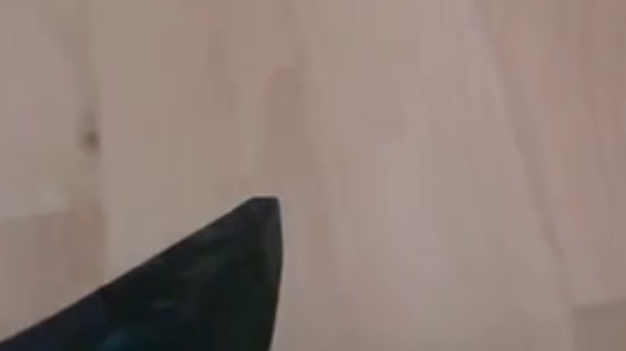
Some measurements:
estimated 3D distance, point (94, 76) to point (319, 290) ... 3 inches
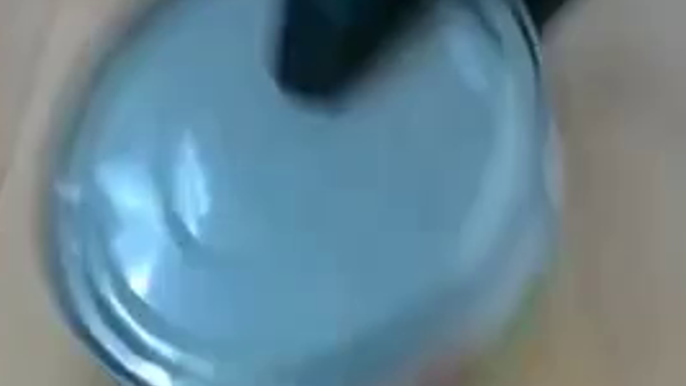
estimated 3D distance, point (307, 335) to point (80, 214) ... 2 inches
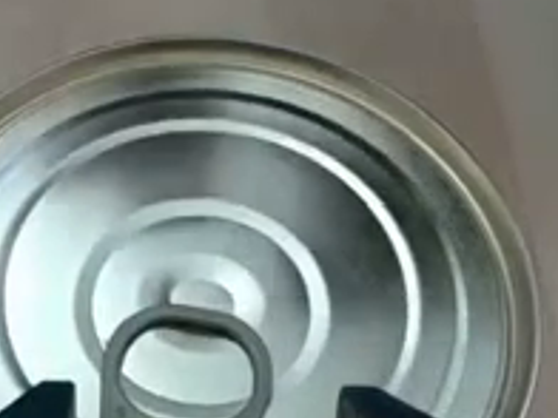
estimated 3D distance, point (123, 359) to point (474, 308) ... 2 inches
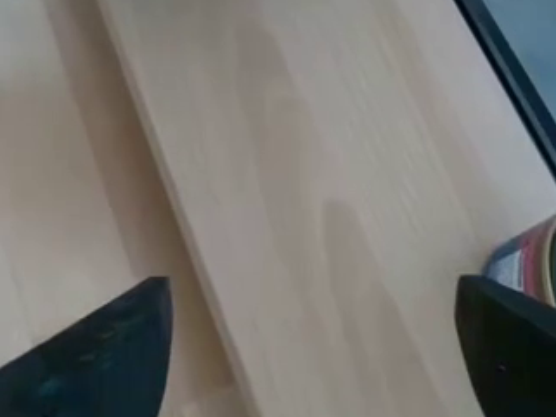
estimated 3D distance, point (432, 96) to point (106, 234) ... 7 inches
